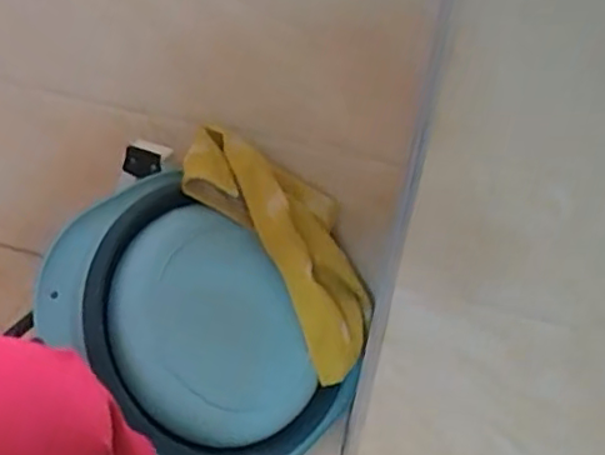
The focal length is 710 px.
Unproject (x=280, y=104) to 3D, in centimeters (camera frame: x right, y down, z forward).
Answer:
(-3.1, -17.3, 100.1)

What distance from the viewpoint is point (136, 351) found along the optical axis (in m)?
0.739

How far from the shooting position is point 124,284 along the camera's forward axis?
72.7cm

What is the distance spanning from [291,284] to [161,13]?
0.397m

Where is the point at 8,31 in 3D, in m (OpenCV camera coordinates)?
(-0.385, -0.256, 0.927)

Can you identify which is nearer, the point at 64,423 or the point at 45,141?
the point at 64,423

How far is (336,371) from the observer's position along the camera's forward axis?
2.807 feet

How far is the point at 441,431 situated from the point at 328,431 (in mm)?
150

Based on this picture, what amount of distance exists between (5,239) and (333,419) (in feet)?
1.983

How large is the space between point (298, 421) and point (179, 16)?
0.529 metres

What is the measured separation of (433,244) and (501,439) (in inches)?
10.46

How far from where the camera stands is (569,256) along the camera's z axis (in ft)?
2.054

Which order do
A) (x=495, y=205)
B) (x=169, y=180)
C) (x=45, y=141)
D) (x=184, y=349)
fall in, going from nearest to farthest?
(x=495, y=205), (x=184, y=349), (x=169, y=180), (x=45, y=141)

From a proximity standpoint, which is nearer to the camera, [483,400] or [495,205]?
[495,205]

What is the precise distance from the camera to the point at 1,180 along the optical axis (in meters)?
1.067

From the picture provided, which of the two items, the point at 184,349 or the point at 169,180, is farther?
the point at 169,180

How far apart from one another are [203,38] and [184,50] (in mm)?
44

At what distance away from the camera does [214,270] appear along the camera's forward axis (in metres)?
0.760

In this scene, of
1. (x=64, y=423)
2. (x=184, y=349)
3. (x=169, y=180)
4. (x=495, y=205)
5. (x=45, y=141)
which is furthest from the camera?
(x=45, y=141)

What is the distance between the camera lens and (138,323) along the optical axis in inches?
28.79

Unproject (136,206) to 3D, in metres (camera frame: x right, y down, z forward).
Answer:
(-0.184, -0.023, 0.783)

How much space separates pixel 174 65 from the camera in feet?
3.252

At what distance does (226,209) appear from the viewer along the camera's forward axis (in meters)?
0.808
